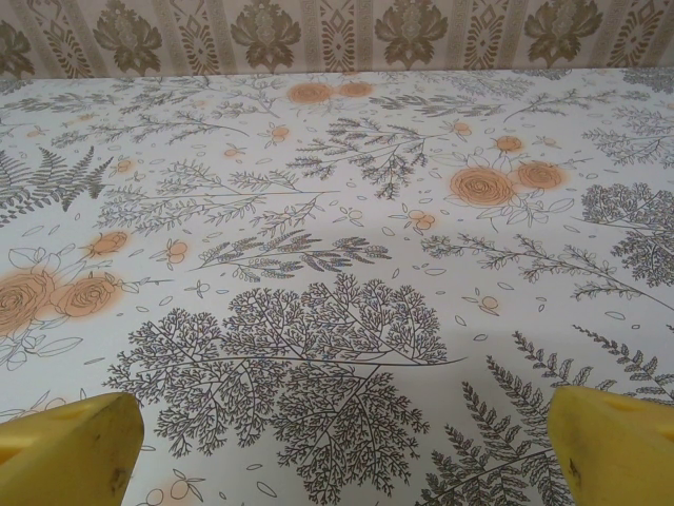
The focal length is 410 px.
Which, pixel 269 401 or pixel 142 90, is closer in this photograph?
pixel 269 401

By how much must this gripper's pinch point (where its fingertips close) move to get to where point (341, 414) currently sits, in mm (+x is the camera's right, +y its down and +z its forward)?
(-1, 32, 77)

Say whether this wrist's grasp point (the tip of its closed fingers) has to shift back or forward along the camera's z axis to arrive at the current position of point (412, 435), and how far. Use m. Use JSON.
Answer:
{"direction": "forward", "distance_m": 0.071}

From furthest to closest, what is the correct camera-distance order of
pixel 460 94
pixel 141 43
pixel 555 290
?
pixel 141 43 → pixel 460 94 → pixel 555 290

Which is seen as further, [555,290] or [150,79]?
[150,79]

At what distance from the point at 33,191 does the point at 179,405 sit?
211 mm

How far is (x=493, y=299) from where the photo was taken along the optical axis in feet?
0.676

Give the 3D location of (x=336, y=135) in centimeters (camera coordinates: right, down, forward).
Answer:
(-0.3, -8.9, 31.4)

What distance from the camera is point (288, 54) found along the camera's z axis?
1.360ft

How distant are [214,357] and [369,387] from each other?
7.3 cm

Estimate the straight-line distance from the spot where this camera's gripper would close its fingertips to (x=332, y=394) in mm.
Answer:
88

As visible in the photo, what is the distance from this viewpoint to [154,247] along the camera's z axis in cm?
24.2

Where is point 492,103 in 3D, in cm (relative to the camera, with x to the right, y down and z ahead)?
(12.5, -12.2, 33.5)

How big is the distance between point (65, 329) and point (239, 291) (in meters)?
0.088

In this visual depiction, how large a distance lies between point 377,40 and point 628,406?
40.2 cm

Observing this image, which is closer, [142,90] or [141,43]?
[142,90]

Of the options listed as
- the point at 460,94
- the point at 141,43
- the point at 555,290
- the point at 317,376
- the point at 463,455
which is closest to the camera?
the point at 463,455

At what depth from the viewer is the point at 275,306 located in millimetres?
209

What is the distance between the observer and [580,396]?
83 millimetres

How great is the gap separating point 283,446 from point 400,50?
0.380m

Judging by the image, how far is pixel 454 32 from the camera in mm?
392

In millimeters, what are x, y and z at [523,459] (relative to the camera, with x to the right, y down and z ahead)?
(70, 79, 156)

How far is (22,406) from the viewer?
0.179 meters

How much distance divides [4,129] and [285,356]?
1.106 feet

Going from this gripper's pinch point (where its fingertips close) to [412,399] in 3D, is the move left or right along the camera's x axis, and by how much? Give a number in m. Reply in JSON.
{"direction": "right", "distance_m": 0.029}

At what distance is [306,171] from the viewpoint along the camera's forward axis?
0.936 feet

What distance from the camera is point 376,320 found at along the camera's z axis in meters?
0.201
